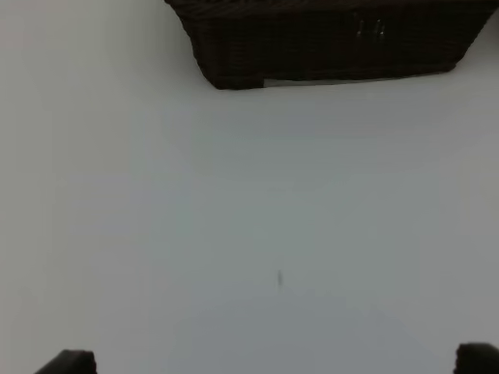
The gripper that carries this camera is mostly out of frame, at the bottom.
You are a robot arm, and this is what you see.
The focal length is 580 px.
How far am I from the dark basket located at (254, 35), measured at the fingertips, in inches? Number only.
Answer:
15.6
